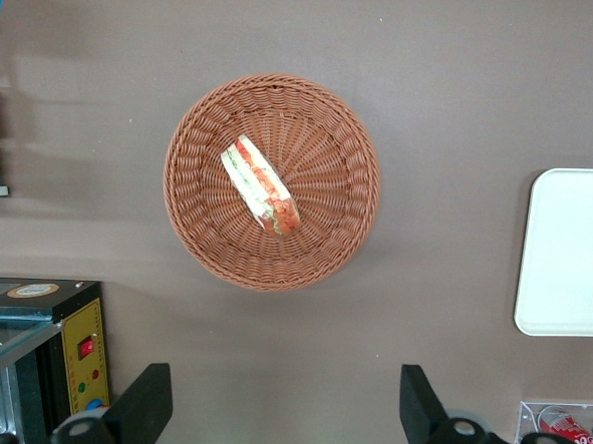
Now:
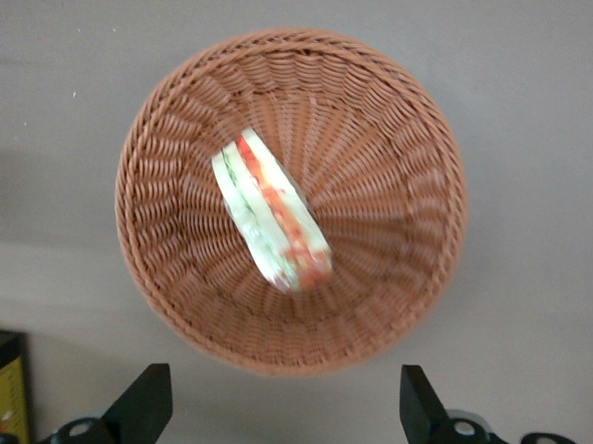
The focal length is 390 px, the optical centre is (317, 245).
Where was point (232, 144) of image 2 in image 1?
[232, 145]
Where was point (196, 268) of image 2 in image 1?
[213, 227]
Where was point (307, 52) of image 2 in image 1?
[274, 86]
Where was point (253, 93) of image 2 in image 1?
[243, 112]
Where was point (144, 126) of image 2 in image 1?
[180, 137]
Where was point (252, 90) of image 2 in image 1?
[243, 110]
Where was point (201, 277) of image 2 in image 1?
[217, 232]
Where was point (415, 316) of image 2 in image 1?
[354, 245]
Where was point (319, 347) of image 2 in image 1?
[296, 272]
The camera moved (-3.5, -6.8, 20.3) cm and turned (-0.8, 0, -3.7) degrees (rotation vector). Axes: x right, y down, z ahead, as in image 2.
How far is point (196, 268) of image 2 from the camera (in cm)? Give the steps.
Same point in image 1: (213, 227)
Lens distortion: small
With the camera's turn undone = (213, 227) rotated by (0.8, 0, 3.7) degrees = (214, 215)
Shift in y = 215 - 268 = -53 px
Pixels from centre = 215 - 245 = -30 px
Depth = (focal length * move down - pixels from centre * move ahead) / shift = (390 * (-6.8) - (-30) * 20.3) / (-53) = (-2652 - (-609)) / (-53) = -2043 / (-53) = 38.5 cm
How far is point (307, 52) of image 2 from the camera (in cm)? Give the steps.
Same point in image 1: (274, 86)
Lens distortion: small
With the camera's turn undone = (274, 86) rotated by (0.8, 0, 3.7) degrees = (284, 77)
Shift in y = 77 - 52 = 25 px
Pixels from centre = 77 - 245 = -168 px
Depth = (focal length * move down - pixels from centre * move ahead) / shift = (390 * (-6.8) - (-168) * 20.3) / 25 = (-2652 - (-3410.4)) / 25 = 758.4 / 25 = 30.3 cm
